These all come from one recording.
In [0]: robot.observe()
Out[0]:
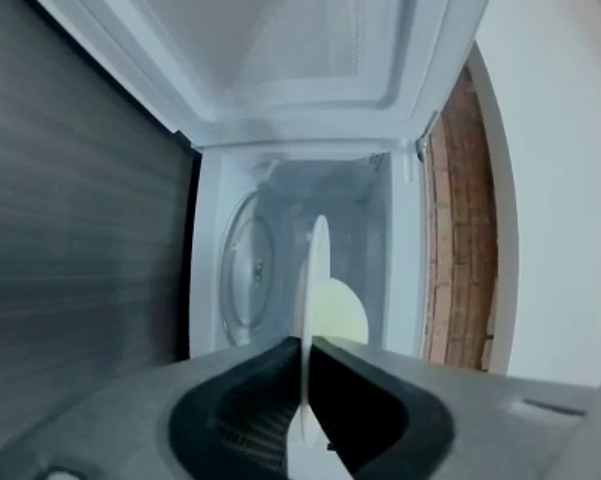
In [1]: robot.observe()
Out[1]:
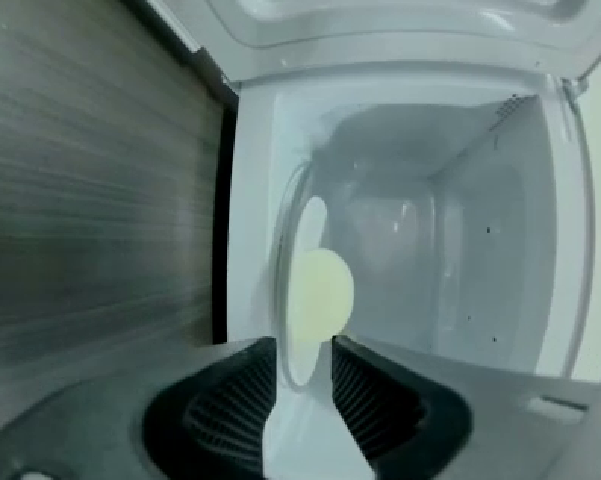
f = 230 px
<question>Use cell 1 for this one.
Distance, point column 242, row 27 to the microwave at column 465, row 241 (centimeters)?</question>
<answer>32.3</answer>
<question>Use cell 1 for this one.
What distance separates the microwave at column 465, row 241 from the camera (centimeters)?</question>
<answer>26.2</answer>
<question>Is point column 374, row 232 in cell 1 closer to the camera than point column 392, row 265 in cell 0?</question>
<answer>No</answer>
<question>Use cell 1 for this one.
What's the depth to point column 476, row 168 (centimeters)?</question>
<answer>21.2</answer>
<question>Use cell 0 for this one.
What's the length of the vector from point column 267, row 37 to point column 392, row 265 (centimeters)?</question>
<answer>20.3</answer>
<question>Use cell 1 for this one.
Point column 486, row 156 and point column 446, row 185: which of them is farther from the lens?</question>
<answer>point column 446, row 185</answer>
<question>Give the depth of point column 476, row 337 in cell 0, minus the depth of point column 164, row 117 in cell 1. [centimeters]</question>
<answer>48.8</answer>
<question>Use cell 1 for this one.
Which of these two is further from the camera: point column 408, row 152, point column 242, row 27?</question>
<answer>point column 408, row 152</answer>
